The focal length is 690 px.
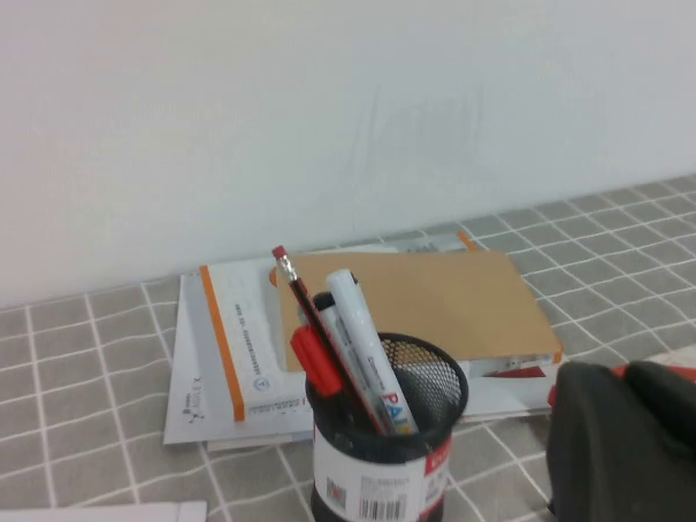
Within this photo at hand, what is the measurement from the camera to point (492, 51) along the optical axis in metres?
0.662

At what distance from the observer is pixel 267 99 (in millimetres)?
605

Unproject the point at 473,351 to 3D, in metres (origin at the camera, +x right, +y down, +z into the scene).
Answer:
(0.098, 0.071, 0.547)

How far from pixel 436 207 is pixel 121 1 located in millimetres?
369

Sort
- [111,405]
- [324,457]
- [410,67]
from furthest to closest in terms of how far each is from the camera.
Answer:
[410,67], [111,405], [324,457]

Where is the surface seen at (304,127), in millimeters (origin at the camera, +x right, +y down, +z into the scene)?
(-40, -122, 634)

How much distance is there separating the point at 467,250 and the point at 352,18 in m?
0.253

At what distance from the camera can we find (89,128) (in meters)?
0.562

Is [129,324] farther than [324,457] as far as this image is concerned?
Yes

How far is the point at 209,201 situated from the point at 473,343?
0.887ft

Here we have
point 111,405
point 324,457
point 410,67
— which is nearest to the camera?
point 324,457

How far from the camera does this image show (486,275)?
0.641 meters

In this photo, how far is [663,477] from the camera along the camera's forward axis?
0.223ft

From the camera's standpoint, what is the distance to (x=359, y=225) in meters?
0.717

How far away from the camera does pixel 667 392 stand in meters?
0.109

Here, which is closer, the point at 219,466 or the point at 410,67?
the point at 219,466

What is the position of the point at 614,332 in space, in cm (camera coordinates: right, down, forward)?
(22.7, 6.1, 59.8)

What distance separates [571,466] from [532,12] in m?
0.653

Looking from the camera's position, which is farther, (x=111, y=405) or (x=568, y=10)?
(x=568, y=10)

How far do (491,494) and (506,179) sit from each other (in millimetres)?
396

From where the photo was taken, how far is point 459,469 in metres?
0.467

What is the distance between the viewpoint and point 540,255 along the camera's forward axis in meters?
0.704

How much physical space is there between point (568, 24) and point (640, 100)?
0.148 m
